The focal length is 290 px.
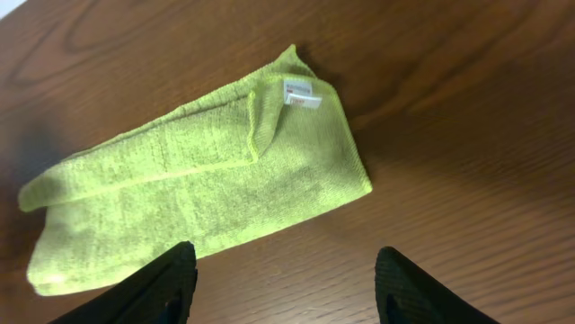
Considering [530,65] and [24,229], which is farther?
[24,229]

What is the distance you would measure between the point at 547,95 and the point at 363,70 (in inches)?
4.69

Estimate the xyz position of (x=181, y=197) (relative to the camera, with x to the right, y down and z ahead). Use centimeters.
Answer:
(-8.6, 3.1, 24.3)

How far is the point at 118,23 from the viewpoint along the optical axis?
1.037 ft

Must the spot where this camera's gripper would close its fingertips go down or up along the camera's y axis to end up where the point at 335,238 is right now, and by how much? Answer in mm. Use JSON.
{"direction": "down", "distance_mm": 22}

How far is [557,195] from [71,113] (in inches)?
16.81

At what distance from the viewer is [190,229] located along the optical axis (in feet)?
0.764

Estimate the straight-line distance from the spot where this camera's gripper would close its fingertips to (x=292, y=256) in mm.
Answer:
129

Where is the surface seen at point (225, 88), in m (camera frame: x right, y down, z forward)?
(-0.052, -0.063, 0.255)

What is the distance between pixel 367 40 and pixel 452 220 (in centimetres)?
14.7

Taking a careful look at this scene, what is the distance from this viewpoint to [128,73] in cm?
29.9

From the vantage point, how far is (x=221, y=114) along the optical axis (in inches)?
8.99

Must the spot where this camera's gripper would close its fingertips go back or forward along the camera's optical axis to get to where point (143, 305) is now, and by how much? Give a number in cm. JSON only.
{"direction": "back", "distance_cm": 3.2}

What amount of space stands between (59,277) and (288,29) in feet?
0.956

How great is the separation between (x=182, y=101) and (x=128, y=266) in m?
0.151

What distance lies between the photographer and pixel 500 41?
201 millimetres

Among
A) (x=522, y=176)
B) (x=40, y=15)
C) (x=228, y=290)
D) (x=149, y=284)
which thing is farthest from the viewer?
(x=40, y=15)

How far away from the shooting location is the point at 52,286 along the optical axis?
9.96 inches

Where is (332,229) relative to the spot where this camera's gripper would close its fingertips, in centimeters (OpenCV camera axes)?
(3.5, 1.5, 11.8)

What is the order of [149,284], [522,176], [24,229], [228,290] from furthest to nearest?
[24,229] > [228,290] > [522,176] > [149,284]

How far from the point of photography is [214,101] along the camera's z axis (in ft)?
0.842

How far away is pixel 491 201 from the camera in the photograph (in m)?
0.187

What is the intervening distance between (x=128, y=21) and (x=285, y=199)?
0.265 m

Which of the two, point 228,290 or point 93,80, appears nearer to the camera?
point 228,290

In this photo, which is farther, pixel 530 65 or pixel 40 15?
pixel 40 15

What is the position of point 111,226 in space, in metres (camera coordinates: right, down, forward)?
(-0.154, 0.058, 0.257)

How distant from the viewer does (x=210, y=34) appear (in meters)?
0.276
